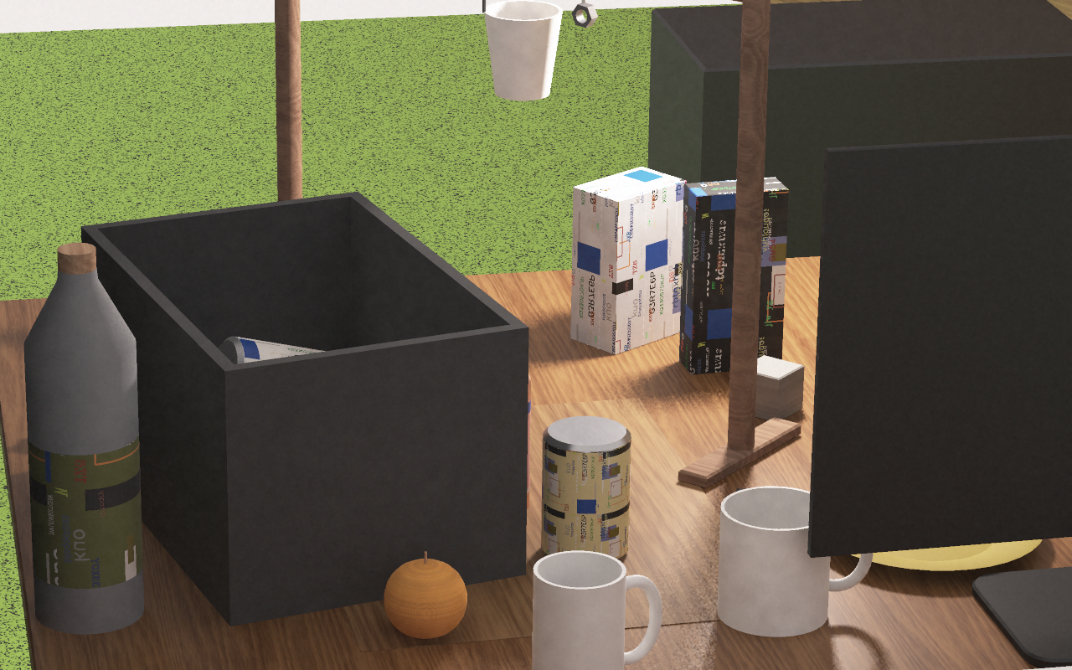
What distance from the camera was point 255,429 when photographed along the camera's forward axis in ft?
8.995

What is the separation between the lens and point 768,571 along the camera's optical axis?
2765 millimetres

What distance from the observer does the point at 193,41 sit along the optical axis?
739.4 cm

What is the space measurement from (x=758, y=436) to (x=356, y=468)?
501 millimetres

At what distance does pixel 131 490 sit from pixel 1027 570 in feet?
2.444

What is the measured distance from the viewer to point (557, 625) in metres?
2.623

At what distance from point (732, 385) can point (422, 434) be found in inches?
15.82

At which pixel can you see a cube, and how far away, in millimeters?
[778,388], 3202 millimeters

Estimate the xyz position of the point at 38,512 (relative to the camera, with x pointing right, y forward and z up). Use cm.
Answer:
(-39.5, 275.7, -14.1)

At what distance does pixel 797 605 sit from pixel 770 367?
0.485 metres

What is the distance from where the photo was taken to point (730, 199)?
10.749 ft

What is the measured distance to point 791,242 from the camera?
460.1 centimetres

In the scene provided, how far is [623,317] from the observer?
3.370 metres

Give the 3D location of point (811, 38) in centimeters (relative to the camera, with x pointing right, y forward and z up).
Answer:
(36.9, 463.7, 39.7)

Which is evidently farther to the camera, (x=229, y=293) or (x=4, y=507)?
(x=4, y=507)

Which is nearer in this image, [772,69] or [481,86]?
[772,69]

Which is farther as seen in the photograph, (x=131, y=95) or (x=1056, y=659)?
(x=131, y=95)

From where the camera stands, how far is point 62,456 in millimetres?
2724
